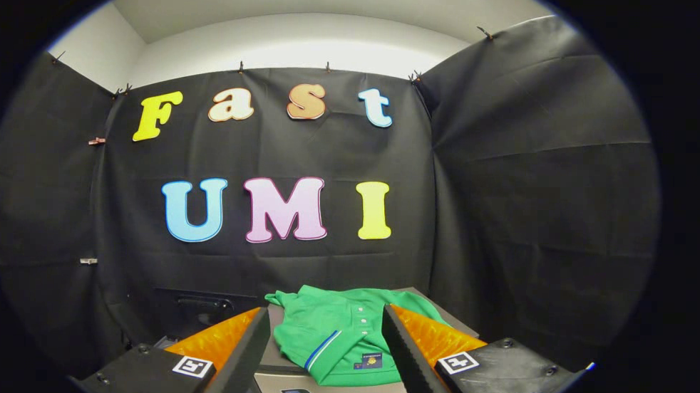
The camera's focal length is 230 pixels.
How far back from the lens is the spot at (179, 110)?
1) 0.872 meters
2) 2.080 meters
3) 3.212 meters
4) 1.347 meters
1
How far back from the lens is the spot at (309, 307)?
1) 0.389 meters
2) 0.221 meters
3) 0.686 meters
1
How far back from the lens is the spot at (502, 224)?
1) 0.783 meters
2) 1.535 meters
1
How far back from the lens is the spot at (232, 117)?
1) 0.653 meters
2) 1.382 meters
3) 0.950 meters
3
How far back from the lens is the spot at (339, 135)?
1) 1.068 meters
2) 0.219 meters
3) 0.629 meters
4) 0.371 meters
1
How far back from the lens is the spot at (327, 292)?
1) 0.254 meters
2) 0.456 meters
2
